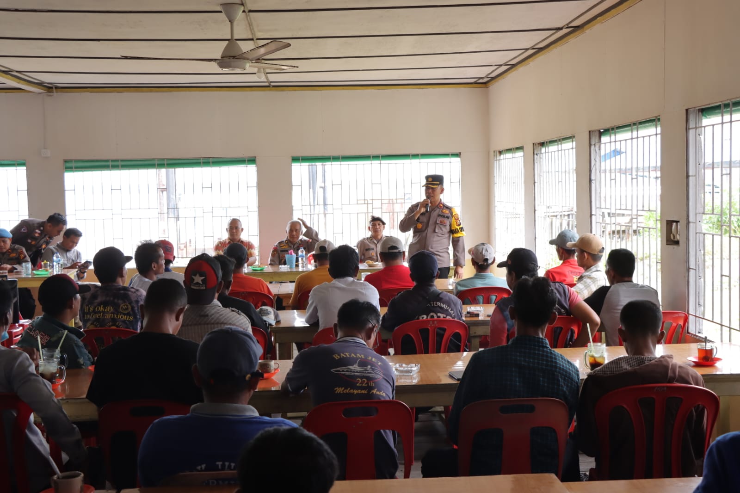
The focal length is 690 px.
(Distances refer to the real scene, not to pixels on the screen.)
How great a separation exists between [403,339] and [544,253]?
15.1ft

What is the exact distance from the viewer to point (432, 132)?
10211 mm

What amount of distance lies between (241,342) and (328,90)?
8405 mm

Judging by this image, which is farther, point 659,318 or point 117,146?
point 117,146

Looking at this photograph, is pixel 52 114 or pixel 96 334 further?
pixel 52 114

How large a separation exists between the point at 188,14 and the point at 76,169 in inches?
204

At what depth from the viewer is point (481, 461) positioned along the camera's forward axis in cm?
238

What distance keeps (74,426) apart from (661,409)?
6.91ft

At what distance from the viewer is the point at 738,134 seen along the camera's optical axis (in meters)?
4.33

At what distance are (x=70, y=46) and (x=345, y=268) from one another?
14.1 ft

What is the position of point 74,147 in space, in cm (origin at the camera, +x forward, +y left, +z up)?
(989, 423, 142)

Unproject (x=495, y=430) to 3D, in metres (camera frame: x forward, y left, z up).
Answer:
(2.35, -0.43, -0.63)

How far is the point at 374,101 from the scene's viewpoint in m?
10.1

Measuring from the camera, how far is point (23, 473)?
8.14 feet

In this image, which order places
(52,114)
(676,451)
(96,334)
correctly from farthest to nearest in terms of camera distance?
1. (52,114)
2. (96,334)
3. (676,451)

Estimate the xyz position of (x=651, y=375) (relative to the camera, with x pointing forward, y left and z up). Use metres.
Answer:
(2.44, -1.00, -0.45)

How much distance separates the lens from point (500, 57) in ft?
26.5

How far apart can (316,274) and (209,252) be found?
17.0 feet

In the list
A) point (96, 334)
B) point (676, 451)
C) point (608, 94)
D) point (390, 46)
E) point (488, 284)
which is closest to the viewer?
point (676, 451)

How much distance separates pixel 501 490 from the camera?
70.9 inches

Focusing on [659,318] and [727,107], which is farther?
[727,107]

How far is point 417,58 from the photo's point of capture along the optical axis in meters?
7.99

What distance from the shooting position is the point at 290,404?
293 centimetres
